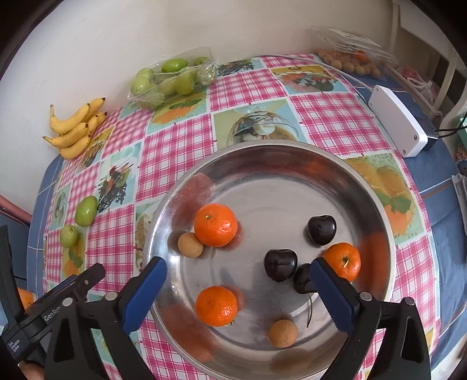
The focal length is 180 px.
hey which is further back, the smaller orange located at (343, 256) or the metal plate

metal plate

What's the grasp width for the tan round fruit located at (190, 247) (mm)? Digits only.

25

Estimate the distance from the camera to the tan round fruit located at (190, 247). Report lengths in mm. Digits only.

161

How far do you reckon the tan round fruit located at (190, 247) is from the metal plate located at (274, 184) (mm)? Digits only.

107

